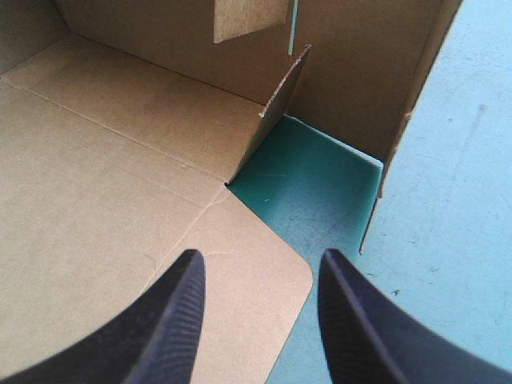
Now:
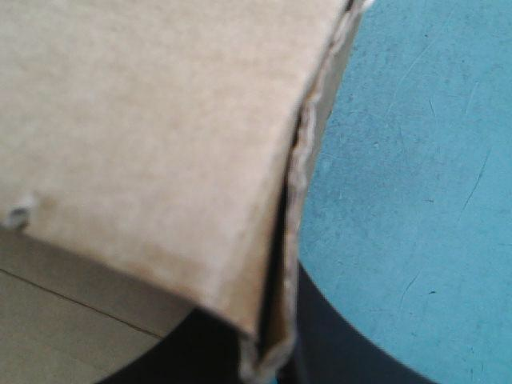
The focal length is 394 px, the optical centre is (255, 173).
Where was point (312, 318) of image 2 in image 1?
on the gripper
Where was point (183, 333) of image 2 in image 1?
on the gripper
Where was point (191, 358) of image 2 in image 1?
on the gripper
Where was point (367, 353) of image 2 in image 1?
on the gripper
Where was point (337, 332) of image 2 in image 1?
on the gripper
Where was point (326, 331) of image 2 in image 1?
on the gripper
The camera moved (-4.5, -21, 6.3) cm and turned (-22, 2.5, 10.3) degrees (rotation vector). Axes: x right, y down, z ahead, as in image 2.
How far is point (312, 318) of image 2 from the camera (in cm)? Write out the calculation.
Match in image 1: it moves with the camera, so can't triangulate
Depth ≈ 8.1 cm
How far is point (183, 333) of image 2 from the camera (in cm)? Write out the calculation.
Match in image 1: it moves with the camera, so can't triangulate
Depth ≈ 7.8 cm
